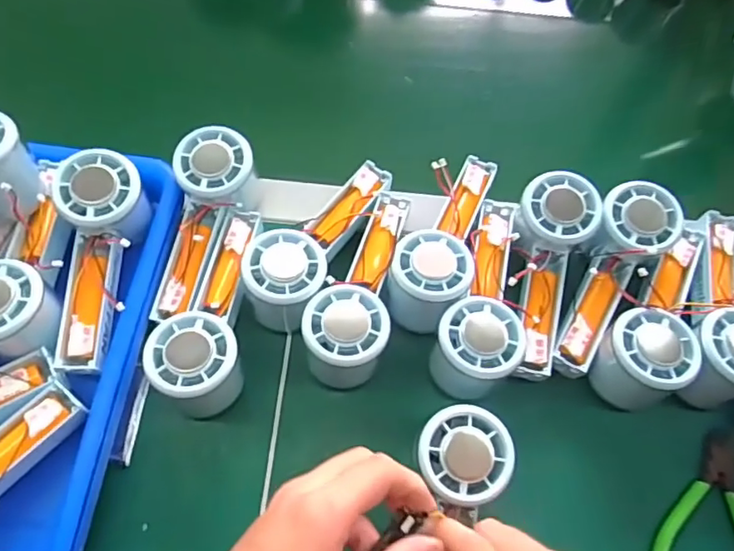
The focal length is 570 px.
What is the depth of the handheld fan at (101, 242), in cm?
40.5
